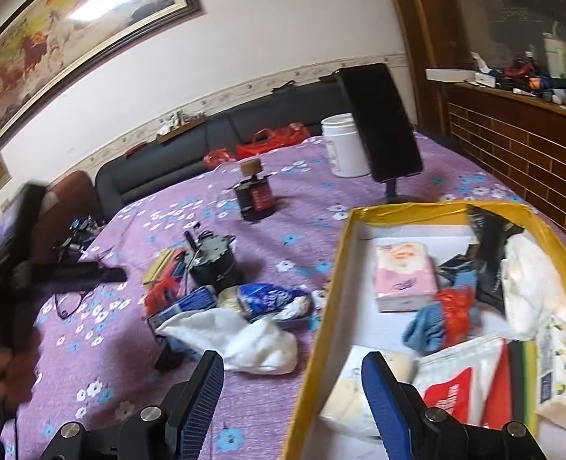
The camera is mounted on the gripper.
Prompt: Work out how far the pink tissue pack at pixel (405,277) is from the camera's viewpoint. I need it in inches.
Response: 9.4 in

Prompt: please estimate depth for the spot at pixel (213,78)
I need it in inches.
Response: 63.8 in

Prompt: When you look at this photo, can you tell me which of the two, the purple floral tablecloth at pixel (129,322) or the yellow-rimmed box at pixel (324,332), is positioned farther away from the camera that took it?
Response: the purple floral tablecloth

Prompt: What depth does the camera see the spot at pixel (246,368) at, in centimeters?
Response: 21.0 cm

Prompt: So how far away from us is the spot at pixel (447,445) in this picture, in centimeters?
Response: 5.0 cm

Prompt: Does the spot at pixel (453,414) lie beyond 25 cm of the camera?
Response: no

